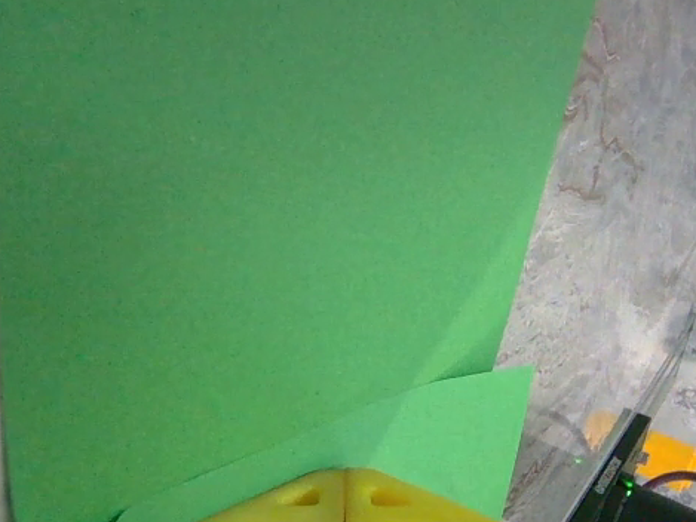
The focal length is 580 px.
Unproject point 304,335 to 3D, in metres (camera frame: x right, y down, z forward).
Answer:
(-0.006, 0.010, 0.077)

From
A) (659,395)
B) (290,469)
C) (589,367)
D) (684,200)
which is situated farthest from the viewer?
(659,395)

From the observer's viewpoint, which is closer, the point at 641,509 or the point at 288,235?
the point at 288,235

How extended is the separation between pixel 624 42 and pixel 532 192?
2.42 inches

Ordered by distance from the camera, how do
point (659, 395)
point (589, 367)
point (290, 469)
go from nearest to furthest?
point (290, 469), point (589, 367), point (659, 395)

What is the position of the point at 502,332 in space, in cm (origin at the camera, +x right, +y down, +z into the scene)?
(3.5, 1.6, 13.3)

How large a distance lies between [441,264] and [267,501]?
49 mm

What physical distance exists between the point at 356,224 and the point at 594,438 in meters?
0.28

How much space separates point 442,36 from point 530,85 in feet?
0.11

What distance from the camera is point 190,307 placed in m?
0.06

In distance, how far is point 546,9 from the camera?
109mm

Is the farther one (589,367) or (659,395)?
(659,395)

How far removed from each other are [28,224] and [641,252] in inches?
10.43

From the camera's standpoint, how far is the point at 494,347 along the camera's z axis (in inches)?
5.20

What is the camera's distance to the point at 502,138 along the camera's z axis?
0.355 ft

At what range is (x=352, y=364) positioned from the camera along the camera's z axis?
0.289ft

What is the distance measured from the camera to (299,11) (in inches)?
2.45

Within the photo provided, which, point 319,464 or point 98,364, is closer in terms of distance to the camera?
point 98,364

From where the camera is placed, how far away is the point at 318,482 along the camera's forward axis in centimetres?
8.2

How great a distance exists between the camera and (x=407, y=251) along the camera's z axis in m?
0.09

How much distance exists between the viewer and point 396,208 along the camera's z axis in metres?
0.09

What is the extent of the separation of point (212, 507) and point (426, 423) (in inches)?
1.93

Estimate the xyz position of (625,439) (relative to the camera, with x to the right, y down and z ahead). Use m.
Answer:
(0.196, 0.127, 0.410)
